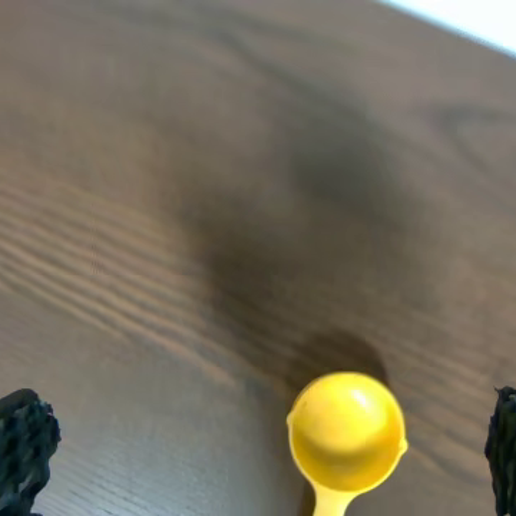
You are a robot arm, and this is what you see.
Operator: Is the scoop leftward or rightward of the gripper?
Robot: Right.
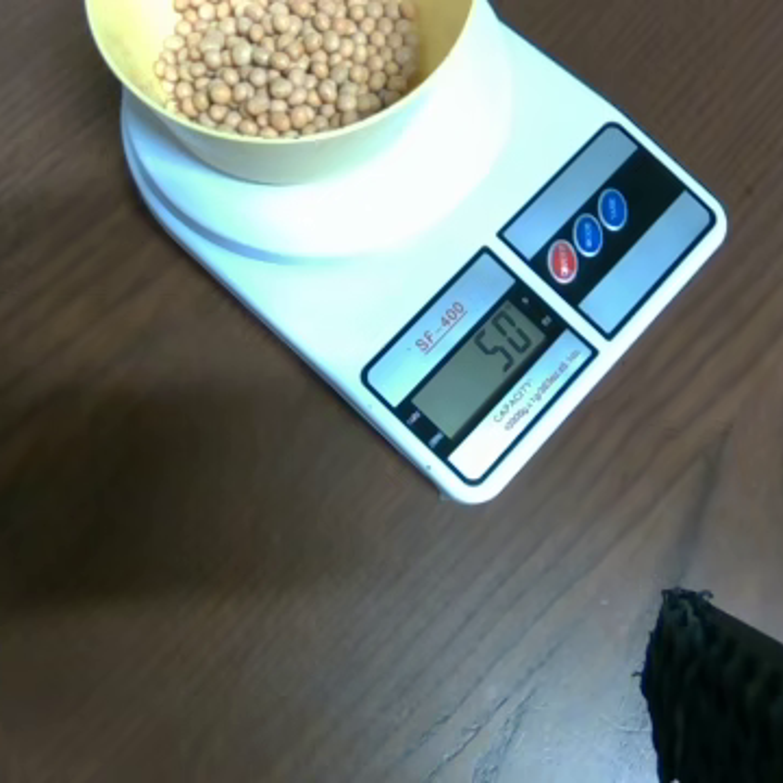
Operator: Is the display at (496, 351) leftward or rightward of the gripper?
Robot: Right.
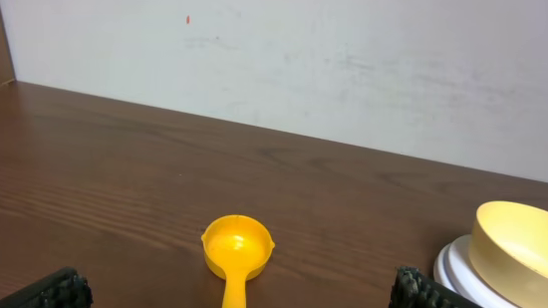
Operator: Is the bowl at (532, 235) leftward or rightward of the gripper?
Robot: Right.
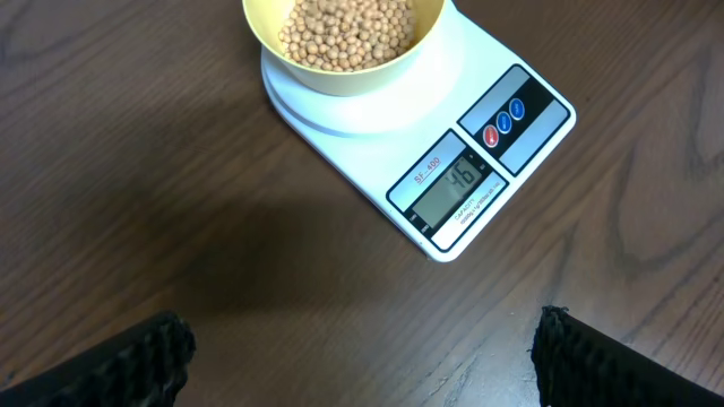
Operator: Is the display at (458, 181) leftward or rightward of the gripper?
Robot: Right.
